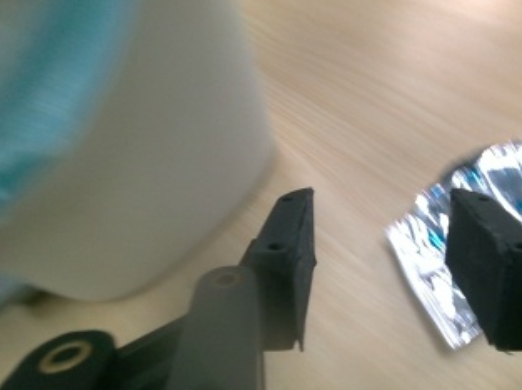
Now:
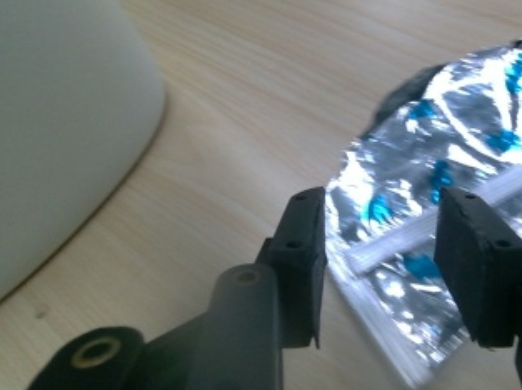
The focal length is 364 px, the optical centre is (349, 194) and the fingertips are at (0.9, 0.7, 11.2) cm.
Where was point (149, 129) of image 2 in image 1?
[258, 169]
